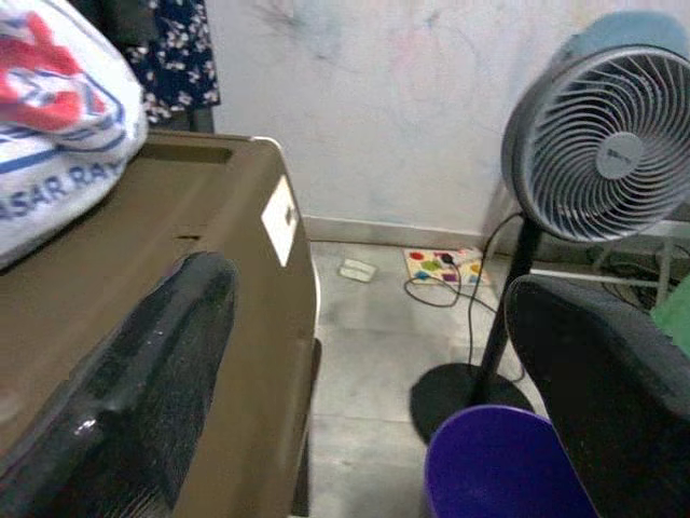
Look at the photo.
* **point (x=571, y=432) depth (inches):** 3.1
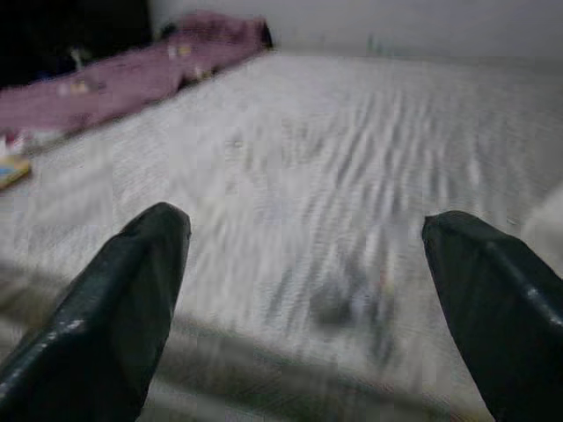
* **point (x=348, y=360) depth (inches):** 11.4
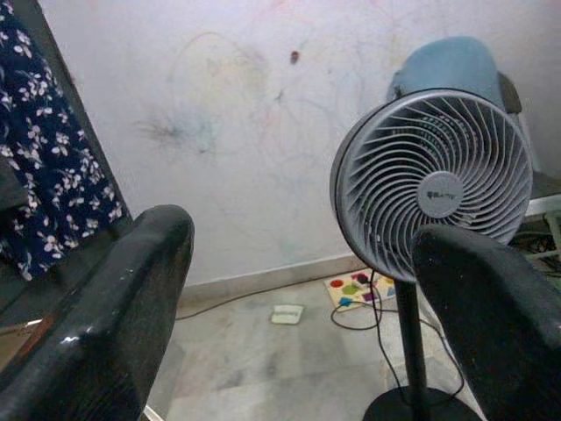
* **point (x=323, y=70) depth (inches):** 45.4
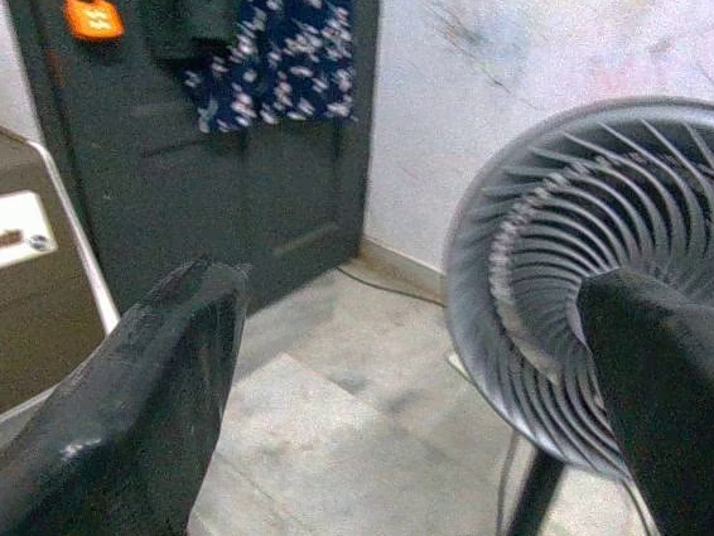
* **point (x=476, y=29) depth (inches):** 43.8
